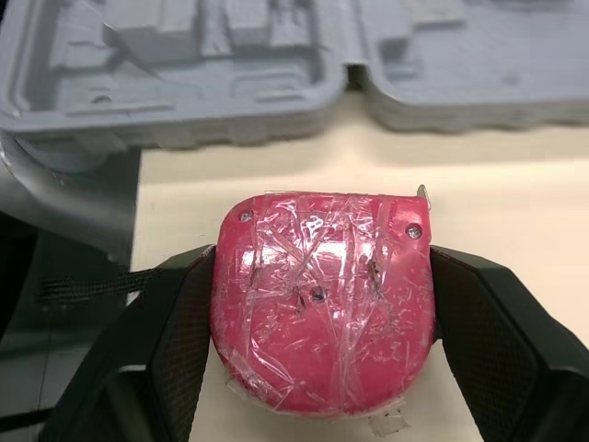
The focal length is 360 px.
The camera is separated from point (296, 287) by 9 centimeters.
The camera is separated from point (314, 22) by 13 centimeters.
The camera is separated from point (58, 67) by 13 centimeters.
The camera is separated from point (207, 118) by 11 centimeters.
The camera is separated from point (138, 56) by 13 centimeters.
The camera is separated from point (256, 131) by 12 centimeters.
